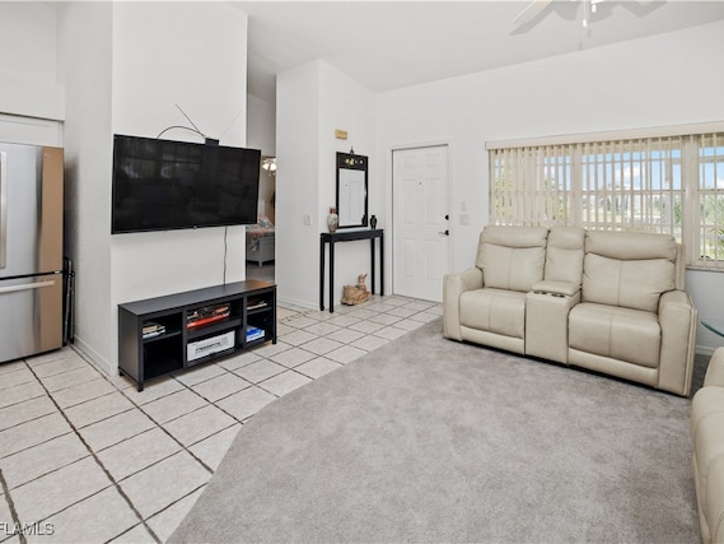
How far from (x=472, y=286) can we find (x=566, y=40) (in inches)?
95.9

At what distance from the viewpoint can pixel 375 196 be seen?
215 inches

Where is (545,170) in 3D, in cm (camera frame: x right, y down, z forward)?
(191, -106, 413)

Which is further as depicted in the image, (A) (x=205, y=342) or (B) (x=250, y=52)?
(B) (x=250, y=52)

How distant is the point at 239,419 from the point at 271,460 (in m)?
0.48

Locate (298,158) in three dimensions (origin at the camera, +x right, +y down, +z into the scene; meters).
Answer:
(-0.75, -1.34, 4.78)

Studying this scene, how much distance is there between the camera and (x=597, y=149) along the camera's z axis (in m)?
3.83

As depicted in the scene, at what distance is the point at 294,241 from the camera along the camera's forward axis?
4.91 metres

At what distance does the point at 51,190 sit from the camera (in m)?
3.16

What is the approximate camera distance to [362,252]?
5310 mm

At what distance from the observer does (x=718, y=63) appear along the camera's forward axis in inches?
129

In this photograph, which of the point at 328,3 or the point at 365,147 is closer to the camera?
the point at 328,3

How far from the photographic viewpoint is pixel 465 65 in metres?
4.37

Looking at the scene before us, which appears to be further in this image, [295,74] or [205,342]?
[295,74]

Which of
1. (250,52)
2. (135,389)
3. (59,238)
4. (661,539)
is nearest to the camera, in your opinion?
(661,539)

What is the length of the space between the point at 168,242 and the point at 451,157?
10.7ft

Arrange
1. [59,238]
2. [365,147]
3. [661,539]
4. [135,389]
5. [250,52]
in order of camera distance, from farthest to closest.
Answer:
[365,147]
[250,52]
[59,238]
[135,389]
[661,539]

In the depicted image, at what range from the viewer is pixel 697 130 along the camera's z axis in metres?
3.30

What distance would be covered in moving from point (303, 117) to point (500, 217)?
8.33ft

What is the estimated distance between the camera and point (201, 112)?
10.7 feet

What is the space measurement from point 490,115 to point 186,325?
3.80 metres

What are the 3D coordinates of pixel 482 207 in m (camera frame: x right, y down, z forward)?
(1.40, -0.75, 4.61)

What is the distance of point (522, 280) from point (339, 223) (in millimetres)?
2244
